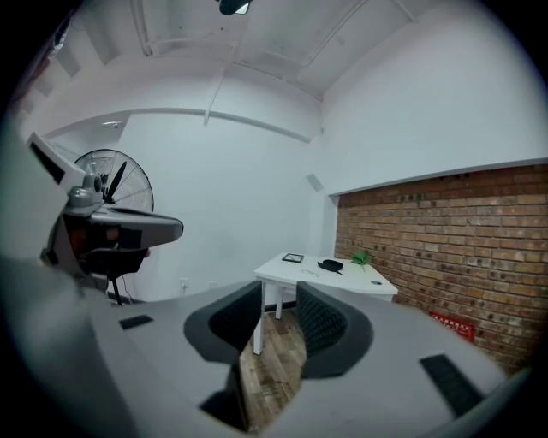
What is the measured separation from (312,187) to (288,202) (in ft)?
1.28

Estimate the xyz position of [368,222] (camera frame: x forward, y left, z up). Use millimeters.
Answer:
(1061, -850, -47)

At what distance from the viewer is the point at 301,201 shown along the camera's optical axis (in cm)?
147.8

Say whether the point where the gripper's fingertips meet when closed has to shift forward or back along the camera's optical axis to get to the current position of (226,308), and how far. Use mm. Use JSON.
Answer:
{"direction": "back", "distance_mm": 44}

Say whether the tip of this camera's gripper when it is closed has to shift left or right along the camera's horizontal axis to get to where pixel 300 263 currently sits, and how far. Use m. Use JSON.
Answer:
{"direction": "right", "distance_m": 0.186}

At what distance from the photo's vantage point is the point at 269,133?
4.409ft

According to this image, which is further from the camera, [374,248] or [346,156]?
[346,156]

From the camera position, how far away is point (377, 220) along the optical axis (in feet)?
3.22

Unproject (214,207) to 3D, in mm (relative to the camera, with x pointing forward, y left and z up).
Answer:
(1138, 595, 98)

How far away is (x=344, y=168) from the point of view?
3.929 ft

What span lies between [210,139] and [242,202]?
0.74m

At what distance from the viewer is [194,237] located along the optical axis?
106.5 centimetres

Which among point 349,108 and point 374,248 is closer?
point 374,248

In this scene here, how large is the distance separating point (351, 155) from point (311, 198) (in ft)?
2.17

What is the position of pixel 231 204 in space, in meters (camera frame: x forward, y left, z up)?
(1.195, 0.444, 0.125)

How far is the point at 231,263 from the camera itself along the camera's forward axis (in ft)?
3.88

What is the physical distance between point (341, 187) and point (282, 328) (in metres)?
1.56

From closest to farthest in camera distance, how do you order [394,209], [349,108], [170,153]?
1. [394,209]
2. [170,153]
3. [349,108]

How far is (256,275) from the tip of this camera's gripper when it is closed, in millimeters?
680

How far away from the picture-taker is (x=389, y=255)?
0.83m

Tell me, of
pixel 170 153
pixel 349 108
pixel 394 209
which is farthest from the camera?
pixel 349 108

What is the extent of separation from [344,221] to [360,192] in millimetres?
366

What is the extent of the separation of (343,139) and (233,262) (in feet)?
5.70

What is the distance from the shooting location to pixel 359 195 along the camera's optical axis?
118.5cm

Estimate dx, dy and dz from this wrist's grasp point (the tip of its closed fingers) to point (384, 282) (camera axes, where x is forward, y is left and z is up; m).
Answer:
(0.465, -0.626, -0.323)

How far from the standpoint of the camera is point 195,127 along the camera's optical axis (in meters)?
1.05
